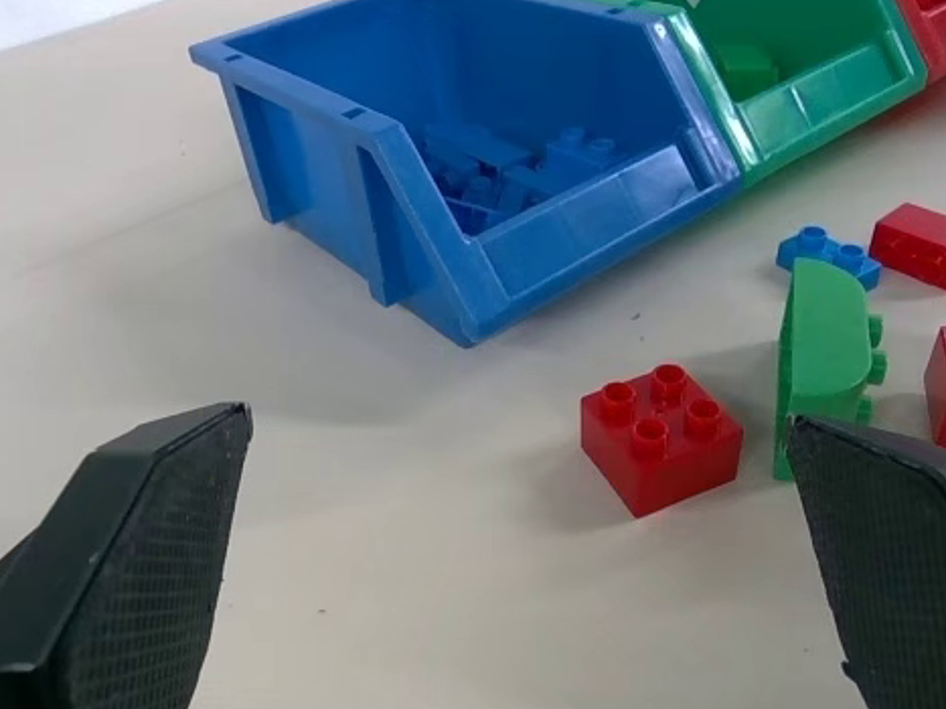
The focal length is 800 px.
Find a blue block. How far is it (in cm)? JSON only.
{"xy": [442, 59], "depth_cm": 36.0}
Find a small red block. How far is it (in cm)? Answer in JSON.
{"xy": [918, 242], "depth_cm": 26.2}
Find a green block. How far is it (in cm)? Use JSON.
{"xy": [829, 357], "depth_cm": 20.1}
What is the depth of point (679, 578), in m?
0.191
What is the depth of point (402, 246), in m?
0.264
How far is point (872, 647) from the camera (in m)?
0.081
